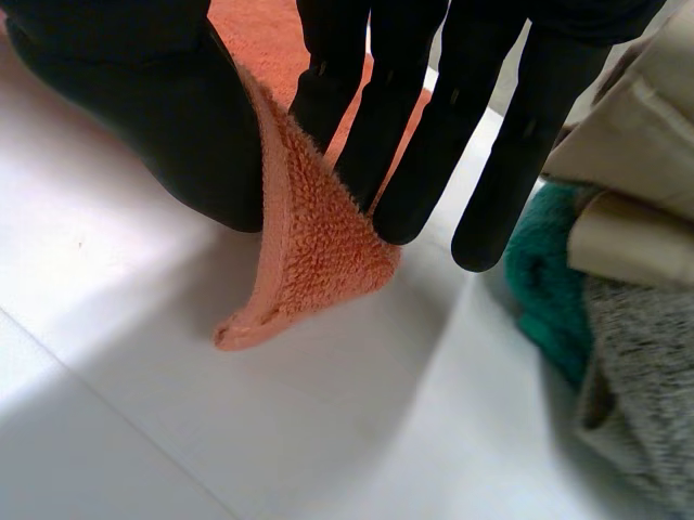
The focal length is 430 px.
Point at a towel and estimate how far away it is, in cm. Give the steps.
Position in the image: (548, 289)
Endpoints: (512, 290), (581, 284)
Apparent size = sqrt((581 - 512)**2 + (290 - 284)**2) = 69 px
Real size ~ 2.9 cm
Depth = focal length * real size / apparent size = 430 * 2.9 / 69 = 18.1 cm
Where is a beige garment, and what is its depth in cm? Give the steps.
Position in the image: (625, 241)
Endpoints: (627, 282), (643, 205)
Apparent size = sqrt((643 - 627)**2 + (282 - 205)**2) = 79 px
Real size ~ 2.6 cm
Depth = focal length * real size / apparent size = 430 * 2.6 / 79 = 14.2 cm
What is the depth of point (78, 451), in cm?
9.5
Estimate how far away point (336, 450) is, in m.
0.120
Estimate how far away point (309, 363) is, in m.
0.132
